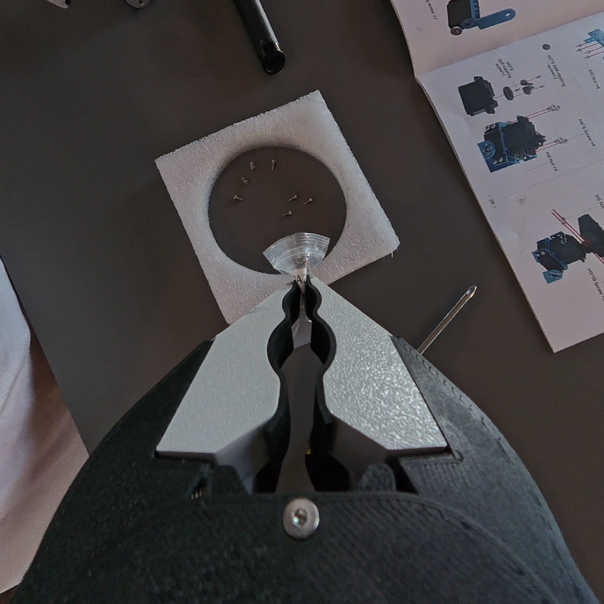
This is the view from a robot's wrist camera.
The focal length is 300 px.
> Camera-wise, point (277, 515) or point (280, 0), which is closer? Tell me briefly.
Point (277, 515) is in front.
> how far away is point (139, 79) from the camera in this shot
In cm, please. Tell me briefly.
Somewhere near 21.8 cm.
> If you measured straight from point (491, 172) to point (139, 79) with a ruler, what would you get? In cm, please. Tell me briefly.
That's roughly 25.4 cm.
